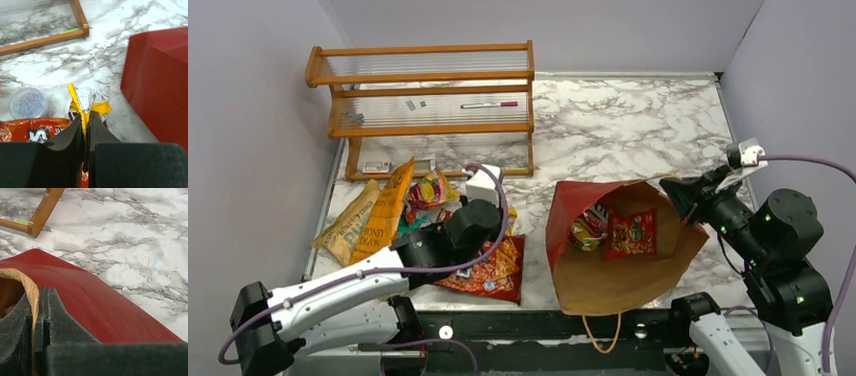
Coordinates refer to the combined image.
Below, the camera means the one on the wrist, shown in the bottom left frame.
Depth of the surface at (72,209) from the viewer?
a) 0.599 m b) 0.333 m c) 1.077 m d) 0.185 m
a) 0.599 m
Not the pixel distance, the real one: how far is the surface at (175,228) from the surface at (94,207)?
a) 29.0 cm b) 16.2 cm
b) 16.2 cm
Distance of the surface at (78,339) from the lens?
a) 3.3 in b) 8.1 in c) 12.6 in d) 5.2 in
a) 3.3 in
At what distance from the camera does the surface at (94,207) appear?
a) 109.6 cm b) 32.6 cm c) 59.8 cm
c) 59.8 cm
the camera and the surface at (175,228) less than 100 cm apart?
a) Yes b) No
a) Yes
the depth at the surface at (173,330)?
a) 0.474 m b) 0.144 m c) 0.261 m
a) 0.474 m
